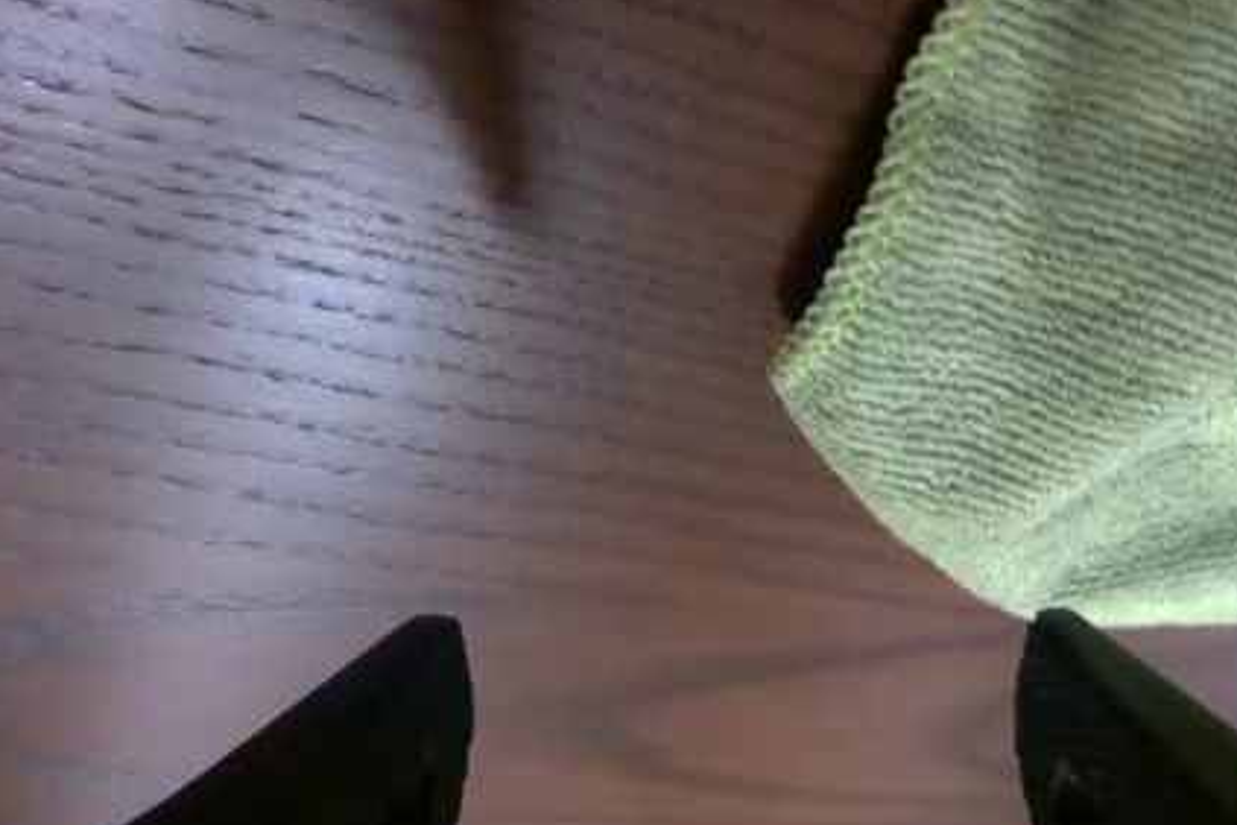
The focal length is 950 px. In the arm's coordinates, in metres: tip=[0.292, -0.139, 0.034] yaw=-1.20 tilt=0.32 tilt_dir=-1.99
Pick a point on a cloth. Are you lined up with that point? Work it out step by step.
Cloth: at (1217, 367)
Where the gripper would land: (644, 359)
Gap right in the image ≈ 0.087 m
Gap up in the image ≈ -0.009 m
Image right, in the arm's axes = (cos(yaw), sin(yaw)) = (cos(-1.20), sin(-1.20)) = (0.362, -0.932)
Image up, in the arm's axes = (-sin(yaw), cos(yaw)) = (0.932, 0.362)
Move = gap right × image right + gap up × image up = 0.087 × (0.362, -0.932) + (-0.009) × (0.932, 0.362) = (0.023, -0.084) m
Target = tip + move = (0.292, -0.139) + (0.023, -0.084) = (0.315, -0.223) m
Length of the move = √(0.023² + (-0.084)²) = 0.087 m
Lined up (within 0.02 m)? 0.087 ≥ 0.02, so no
